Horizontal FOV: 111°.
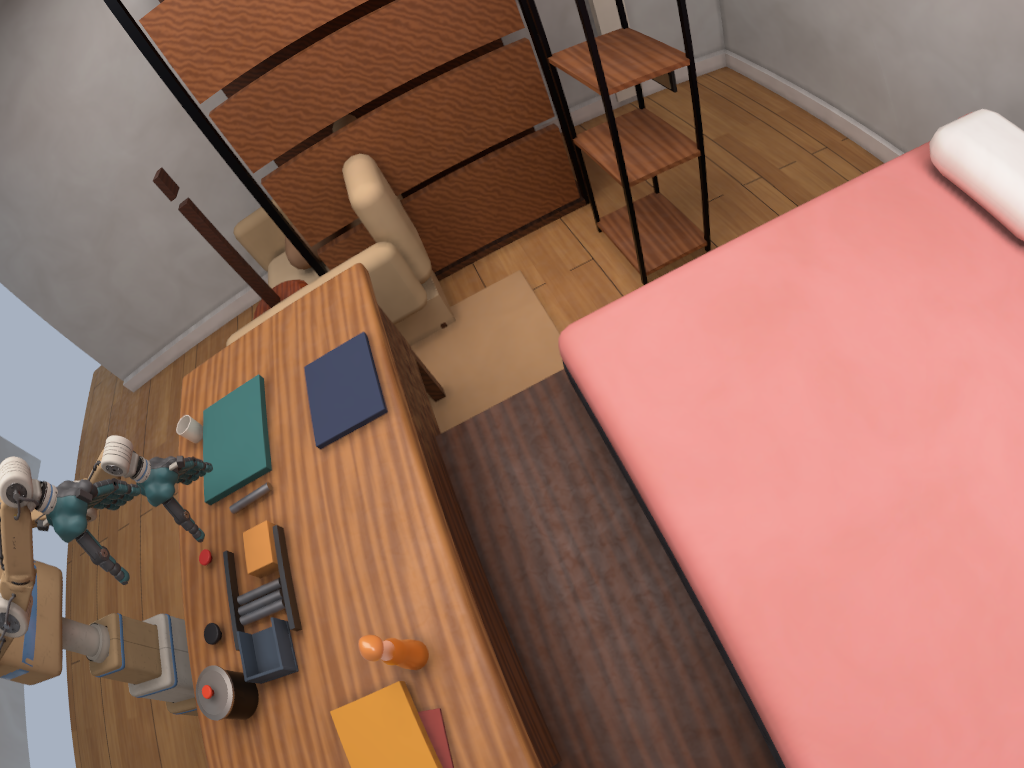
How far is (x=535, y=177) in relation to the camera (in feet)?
8.018

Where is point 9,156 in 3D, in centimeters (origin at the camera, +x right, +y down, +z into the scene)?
(-279.9, -126.7, 178.2)

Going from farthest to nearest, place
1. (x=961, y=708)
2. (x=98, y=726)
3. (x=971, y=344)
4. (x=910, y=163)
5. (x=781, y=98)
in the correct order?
(x=781, y=98) > (x=98, y=726) > (x=910, y=163) > (x=971, y=344) > (x=961, y=708)

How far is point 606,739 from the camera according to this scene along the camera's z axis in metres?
1.069

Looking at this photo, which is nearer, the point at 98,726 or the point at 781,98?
the point at 98,726

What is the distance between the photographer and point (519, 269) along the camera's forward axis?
2566mm

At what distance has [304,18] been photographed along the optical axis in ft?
4.954

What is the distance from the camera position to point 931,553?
2.544 ft

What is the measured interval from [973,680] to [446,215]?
257.1 centimetres

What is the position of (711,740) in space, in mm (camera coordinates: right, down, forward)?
(472, 844, 989)

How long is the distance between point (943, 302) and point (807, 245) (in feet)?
1.337

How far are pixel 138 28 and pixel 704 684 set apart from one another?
106.38 inches

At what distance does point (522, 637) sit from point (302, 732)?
610 millimetres

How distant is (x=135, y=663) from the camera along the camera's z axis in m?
1.163

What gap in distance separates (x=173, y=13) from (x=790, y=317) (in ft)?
7.249

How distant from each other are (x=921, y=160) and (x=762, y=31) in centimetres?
197.6

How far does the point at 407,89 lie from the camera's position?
248.2cm

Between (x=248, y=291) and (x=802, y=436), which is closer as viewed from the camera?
(x=802, y=436)

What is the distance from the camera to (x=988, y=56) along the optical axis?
122.9 centimetres

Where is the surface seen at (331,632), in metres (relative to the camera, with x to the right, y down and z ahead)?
(-0.408, 0.562, 1.056)

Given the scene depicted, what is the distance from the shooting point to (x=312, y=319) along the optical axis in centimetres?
163.8

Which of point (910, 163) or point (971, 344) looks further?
point (910, 163)

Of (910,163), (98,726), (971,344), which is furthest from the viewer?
(98,726)
